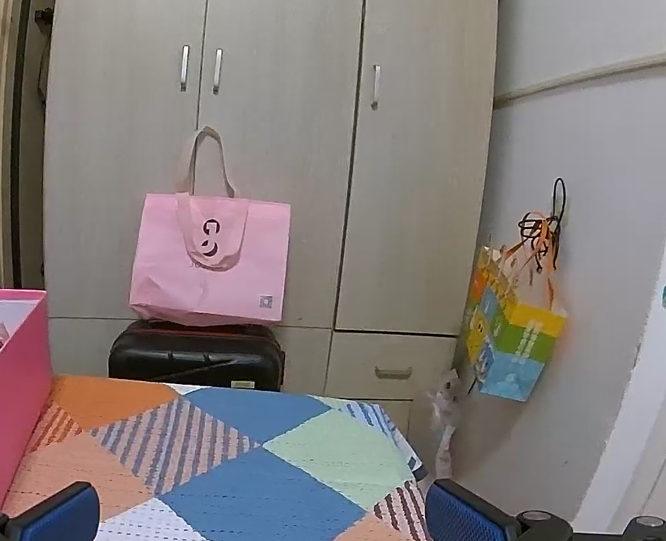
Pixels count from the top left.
How far off is the spot at <323, 301> from the cloth at pixel <240, 492>? Answer: Around 87.5 cm.
In terms of distance to the camera, which is greater: the spot at <238, 403> or the colourful gift bag? Answer: The colourful gift bag.
What is the Euclidean distance between the spot at <318, 251> and the spot at <358, 80>? Answer: Around 41.3 cm.
